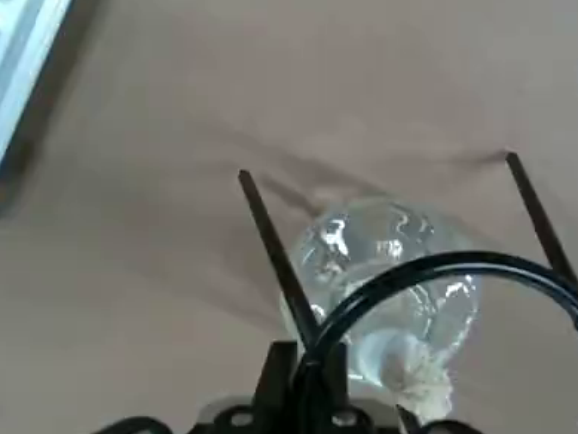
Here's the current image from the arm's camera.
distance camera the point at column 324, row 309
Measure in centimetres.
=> 27.1 centimetres
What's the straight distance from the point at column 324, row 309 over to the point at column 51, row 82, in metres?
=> 0.158 metres
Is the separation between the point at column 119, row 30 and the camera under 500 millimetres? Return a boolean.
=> true
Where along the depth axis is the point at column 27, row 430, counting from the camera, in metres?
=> 0.309 metres
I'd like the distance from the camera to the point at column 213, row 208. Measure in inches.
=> 10.5 inches
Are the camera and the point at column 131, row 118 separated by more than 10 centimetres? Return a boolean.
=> true
